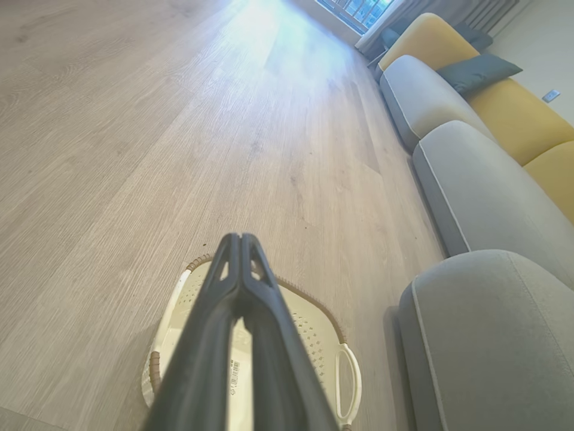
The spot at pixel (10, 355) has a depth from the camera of 34.4 centimeters.
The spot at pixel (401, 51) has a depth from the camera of 277.3 centimeters.
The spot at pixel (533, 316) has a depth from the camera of 58.2 centimeters.
